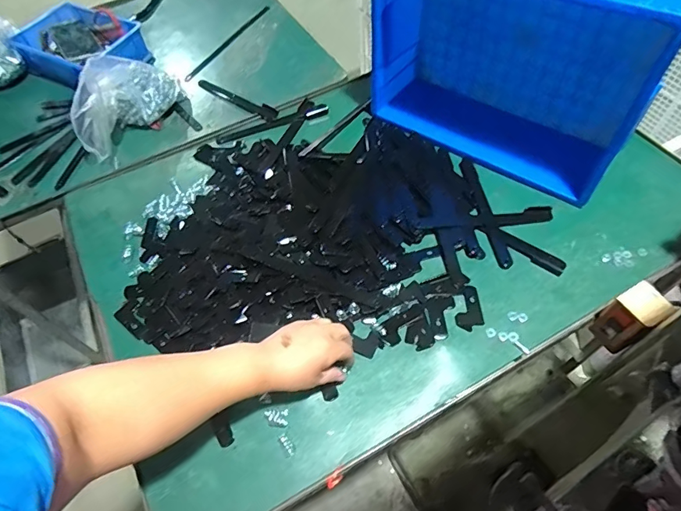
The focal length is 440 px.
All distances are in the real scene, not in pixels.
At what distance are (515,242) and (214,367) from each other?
0.46 metres

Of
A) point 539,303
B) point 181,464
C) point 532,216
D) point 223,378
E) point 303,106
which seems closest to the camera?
point 223,378

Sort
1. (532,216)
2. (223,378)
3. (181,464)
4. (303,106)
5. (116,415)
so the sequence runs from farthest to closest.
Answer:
(303,106) → (532,216) → (181,464) → (223,378) → (116,415)

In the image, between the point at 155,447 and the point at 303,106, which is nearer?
the point at 155,447

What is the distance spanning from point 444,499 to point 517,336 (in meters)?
0.64

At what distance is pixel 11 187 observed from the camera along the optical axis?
0.79 meters

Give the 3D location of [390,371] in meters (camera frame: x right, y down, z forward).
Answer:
(0.065, 0.149, 0.574)

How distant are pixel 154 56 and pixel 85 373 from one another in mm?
771

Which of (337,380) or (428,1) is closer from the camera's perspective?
(337,380)

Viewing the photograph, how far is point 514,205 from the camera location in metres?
0.69

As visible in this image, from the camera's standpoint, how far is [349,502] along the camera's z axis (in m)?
1.09

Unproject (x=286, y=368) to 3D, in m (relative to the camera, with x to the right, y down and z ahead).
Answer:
(-0.059, 0.122, 0.481)

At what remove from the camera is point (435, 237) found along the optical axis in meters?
0.67

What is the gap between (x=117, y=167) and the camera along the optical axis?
30.85 inches

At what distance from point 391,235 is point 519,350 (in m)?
0.24

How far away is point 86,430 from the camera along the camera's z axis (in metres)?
0.35

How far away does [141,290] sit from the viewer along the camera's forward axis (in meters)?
0.64

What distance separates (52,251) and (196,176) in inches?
33.65

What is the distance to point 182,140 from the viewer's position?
0.81 metres

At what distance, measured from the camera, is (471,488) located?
100.9 centimetres

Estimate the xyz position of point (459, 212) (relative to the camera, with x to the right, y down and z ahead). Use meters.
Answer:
(0.183, -0.066, 0.682)

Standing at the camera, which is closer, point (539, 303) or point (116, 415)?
point (116, 415)

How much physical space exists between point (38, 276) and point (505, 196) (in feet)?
4.45
